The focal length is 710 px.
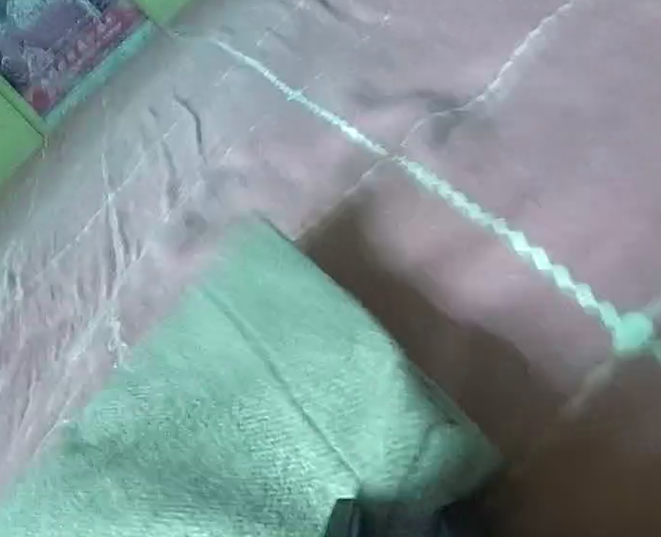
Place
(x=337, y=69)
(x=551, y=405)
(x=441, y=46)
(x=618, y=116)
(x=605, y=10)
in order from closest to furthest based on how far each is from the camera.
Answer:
(x=551, y=405), (x=618, y=116), (x=605, y=10), (x=441, y=46), (x=337, y=69)

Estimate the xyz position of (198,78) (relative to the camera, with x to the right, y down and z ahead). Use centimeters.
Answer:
(-11.2, -16.0, 57.8)

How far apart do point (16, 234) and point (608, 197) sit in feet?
2.25

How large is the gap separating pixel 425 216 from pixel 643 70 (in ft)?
0.29

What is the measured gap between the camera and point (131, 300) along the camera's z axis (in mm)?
332

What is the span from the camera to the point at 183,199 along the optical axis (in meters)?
0.38

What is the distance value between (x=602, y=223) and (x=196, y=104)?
15.48 inches

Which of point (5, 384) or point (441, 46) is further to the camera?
point (5, 384)

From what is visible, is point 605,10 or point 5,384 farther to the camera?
point 5,384

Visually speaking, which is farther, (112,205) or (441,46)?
(112,205)

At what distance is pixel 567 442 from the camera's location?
13.7 cm

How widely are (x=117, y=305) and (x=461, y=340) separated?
0.21 metres

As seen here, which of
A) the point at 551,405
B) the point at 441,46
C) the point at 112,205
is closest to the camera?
the point at 551,405

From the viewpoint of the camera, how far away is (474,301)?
186mm

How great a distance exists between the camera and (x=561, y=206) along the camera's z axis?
0.626 ft

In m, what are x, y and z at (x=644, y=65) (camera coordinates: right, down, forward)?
(0.102, -0.070, 0.214)

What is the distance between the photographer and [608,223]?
17.5cm

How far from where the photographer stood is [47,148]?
1.10 metres

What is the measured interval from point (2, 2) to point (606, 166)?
191.8cm

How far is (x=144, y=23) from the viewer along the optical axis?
1.85 metres

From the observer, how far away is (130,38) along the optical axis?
185.2cm

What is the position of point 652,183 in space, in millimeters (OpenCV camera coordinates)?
(84, -24, 174)

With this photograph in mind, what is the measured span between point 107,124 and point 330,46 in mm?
448
